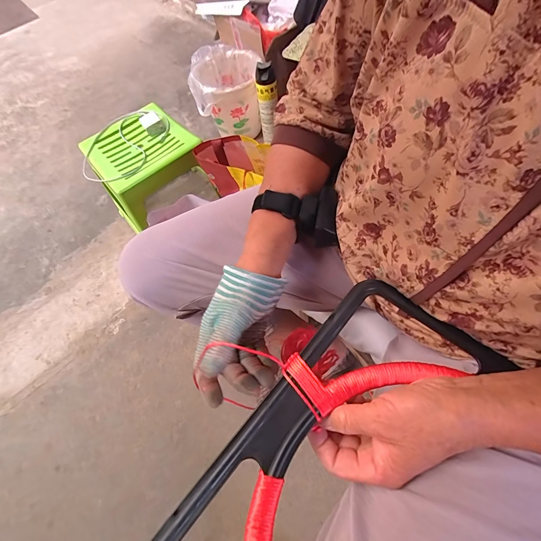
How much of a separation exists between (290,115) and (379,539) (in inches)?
15.38

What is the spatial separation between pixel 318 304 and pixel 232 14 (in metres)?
1.111

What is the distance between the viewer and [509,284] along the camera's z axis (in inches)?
8.19

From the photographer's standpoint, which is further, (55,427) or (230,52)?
(230,52)

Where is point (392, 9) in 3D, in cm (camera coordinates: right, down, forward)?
(7.8, -16.7, 19.6)

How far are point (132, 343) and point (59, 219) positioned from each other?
57.3 cm

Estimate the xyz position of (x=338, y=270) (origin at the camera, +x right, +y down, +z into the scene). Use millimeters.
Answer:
(87, 0, 388)

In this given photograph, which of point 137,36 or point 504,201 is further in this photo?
point 137,36

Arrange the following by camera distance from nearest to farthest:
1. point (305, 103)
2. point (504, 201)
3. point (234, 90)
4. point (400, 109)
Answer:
point (504, 201)
point (400, 109)
point (305, 103)
point (234, 90)

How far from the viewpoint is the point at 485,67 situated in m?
0.163

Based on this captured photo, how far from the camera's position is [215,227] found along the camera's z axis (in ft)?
1.347

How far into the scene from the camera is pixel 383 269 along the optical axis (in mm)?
294

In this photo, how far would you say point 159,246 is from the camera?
1.357 ft

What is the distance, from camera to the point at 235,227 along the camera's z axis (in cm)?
40.5

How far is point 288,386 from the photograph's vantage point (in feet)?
0.866

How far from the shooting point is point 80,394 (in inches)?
30.13

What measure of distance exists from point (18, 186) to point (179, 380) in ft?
3.246

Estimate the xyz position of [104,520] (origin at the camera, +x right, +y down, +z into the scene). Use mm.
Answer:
(-348, 523, 638)

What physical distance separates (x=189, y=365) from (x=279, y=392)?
577 mm

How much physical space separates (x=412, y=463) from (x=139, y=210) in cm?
74.9

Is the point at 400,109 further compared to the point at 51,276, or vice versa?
the point at 51,276

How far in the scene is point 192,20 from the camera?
1.439 meters

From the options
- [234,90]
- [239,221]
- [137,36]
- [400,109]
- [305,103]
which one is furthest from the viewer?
[137,36]
